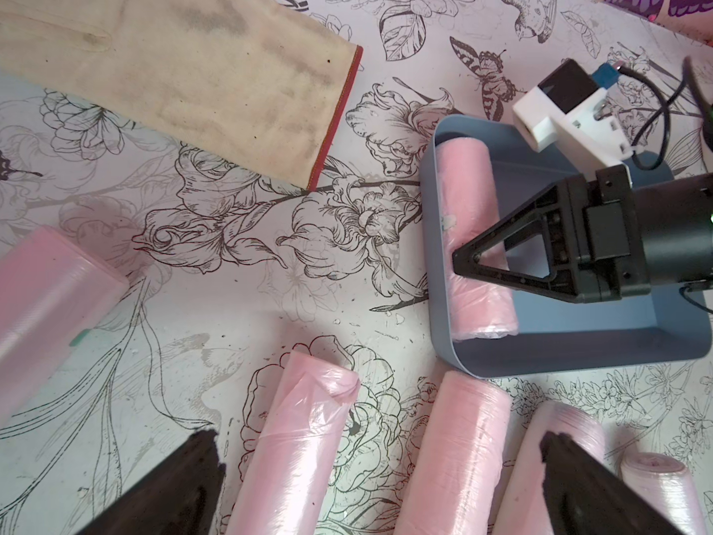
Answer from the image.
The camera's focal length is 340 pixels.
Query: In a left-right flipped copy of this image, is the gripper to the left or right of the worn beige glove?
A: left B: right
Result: A
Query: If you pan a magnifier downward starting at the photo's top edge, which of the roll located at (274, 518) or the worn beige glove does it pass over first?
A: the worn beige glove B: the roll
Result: A
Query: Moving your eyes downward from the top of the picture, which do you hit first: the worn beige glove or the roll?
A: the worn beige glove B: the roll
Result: A
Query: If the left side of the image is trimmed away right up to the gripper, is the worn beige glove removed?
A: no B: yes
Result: B
